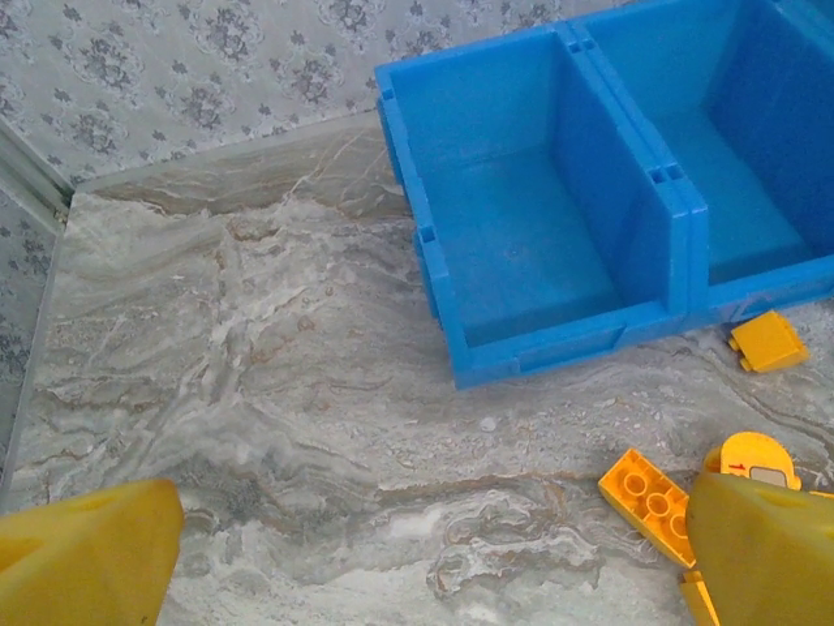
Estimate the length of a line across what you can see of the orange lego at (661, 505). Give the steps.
Physical span ≈ 3.4 cm
Edges: (639, 530), (678, 488)
Span in the image = √((678 - 639)² + (530 - 488)²) = 57 px
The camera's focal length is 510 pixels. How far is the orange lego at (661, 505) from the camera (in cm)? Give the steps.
Depth = focal length × physical span / span in the image = 510 × 3.4 / 57 = 30.4 cm
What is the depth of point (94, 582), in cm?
7.2
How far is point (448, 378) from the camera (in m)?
0.377
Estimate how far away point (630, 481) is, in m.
0.313
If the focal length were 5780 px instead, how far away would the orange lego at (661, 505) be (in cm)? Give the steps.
Depth = focal length × physical span / span in the image = 5780 × 3.4 / 57 = 344.8 cm
